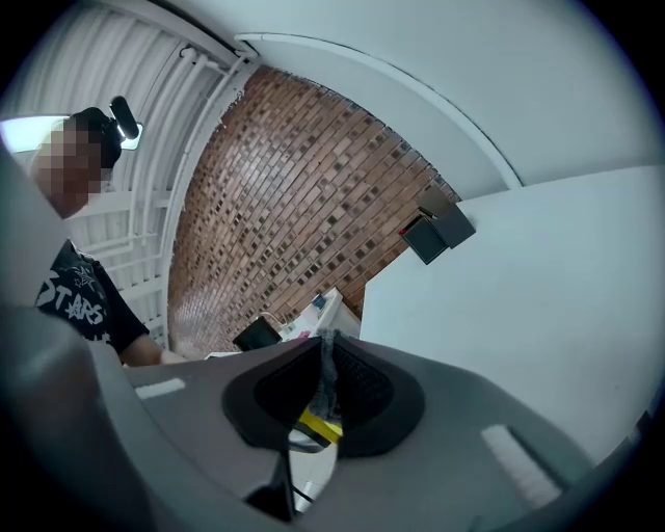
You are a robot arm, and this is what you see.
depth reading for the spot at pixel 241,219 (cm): 98.8
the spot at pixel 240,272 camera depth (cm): 111.1
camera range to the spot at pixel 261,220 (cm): 94.1
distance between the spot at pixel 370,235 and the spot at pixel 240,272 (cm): 98.4
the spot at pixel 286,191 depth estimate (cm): 84.4
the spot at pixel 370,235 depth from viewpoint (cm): 77.9
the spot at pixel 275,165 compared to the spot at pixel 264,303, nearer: spot at pixel 275,165
